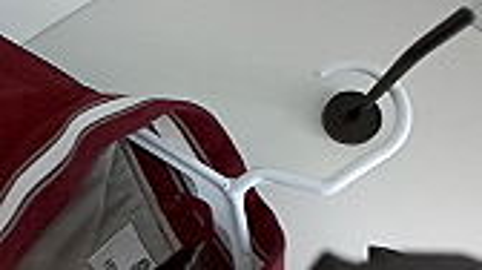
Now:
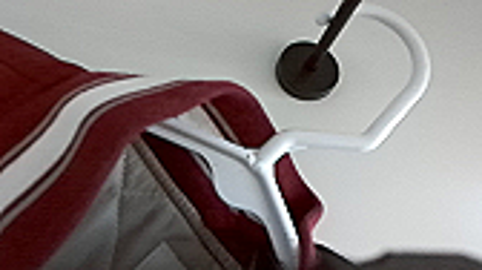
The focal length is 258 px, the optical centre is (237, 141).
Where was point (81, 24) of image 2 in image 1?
[172, 69]
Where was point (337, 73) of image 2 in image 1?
[379, 123]
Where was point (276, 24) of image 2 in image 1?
[328, 73]
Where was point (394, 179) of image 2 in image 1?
[421, 226]
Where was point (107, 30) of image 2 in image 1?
[189, 74]
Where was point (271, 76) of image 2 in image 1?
[317, 120]
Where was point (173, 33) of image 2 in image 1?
[239, 78]
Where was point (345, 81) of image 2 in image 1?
[387, 130]
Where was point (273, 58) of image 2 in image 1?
[321, 105]
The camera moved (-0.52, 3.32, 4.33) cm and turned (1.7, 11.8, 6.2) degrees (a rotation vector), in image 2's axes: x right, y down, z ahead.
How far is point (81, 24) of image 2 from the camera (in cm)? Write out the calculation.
In image 1: (172, 69)
Lens distortion: small
Corrected for the turn = (172, 69) rotated by (-1.7, -11.8, -6.2) degrees = (105, 83)
Parallax in y = 83 − 24 = 59 px
Pixels from centre = 83 − 141 = -58 px
Depth = (focal length × move down − pixels from centre × move ahead) ÷ parallax = (258 × 3.32 − (-58) × 4.33) ÷ 59 = (856.56 − (-251.14)) ÷ 59 = 1107.7 ÷ 59 = 18.8 cm
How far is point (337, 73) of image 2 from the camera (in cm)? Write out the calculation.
In image 1: (379, 123)
Lens distortion: small
Corrected for the turn = (379, 123) rotated by (-1.7, -11.8, -6.2) degrees = (314, 121)
Parallax in y = 121 − 73 = 48 px
Pixels from centre = 121 − 141 = -20 px
Depth = (focal length × move down − pixels from centre × move ahead) ÷ parallax = (258 × 3.32 − (-20) × 4.33) ÷ 48 = (856.56 − (-86.6)) ÷ 48 = 943.16 ÷ 48 = 19.6 cm
